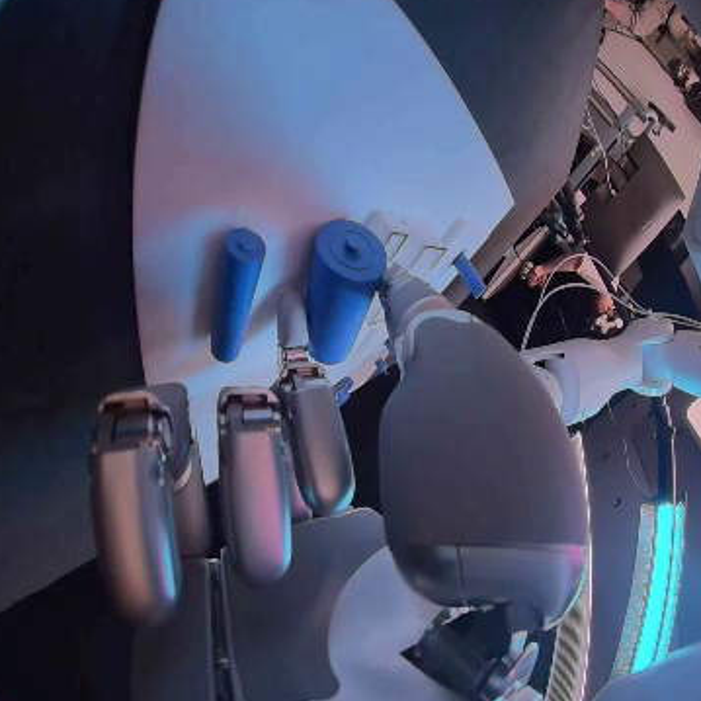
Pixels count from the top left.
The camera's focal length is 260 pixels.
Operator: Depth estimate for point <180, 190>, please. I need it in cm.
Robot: About 6.0 cm.
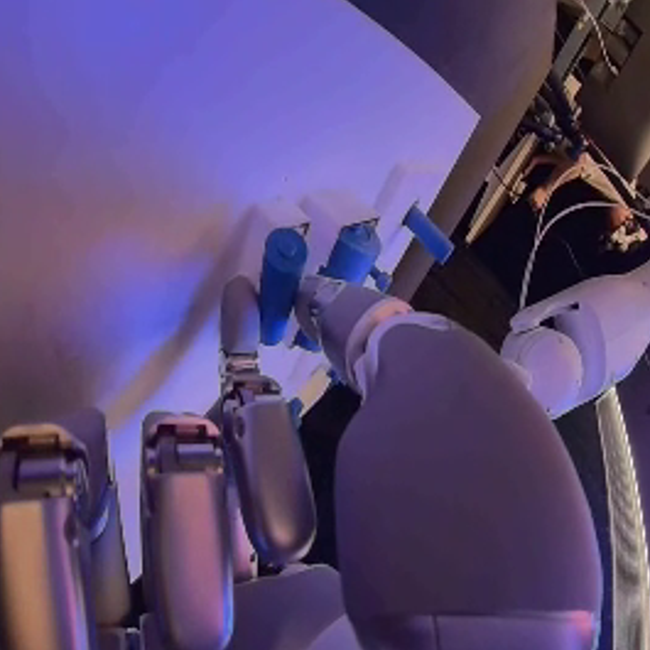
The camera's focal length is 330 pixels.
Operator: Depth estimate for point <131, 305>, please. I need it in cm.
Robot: About 9.2 cm.
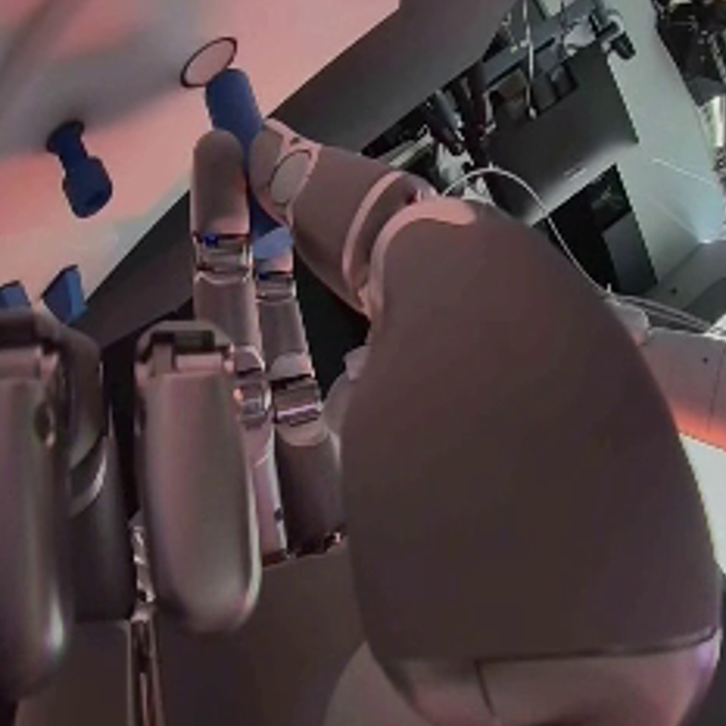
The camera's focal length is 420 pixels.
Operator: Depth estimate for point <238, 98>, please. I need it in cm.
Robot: About 12.5 cm.
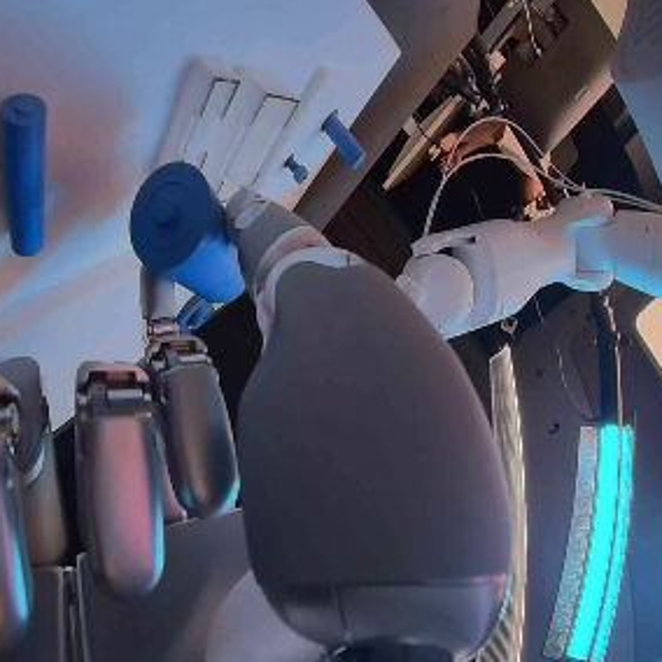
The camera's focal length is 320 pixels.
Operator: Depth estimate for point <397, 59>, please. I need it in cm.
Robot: About 31.7 cm.
